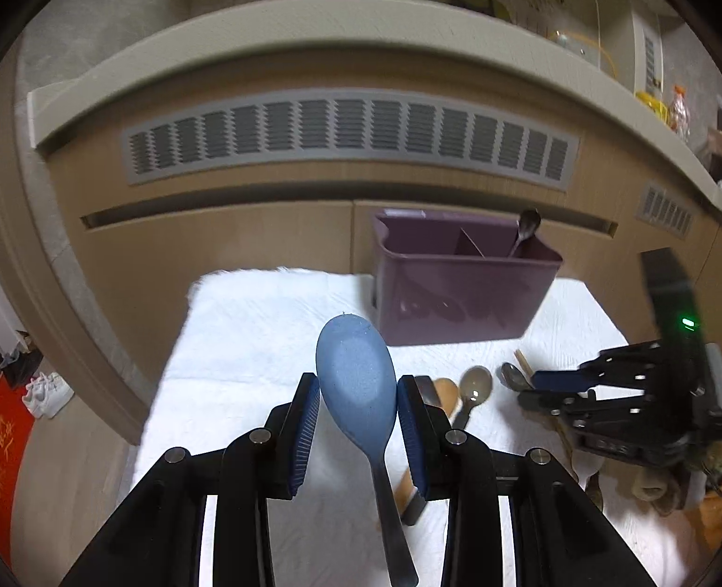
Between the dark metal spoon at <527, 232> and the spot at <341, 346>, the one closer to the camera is the spot at <341, 346>.
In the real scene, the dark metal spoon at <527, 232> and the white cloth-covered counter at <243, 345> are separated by 33.2 centimetres, point to point.
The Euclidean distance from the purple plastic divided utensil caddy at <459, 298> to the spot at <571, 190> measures 26.5 centimetres.
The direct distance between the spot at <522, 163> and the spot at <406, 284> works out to 23.3 centimetres.
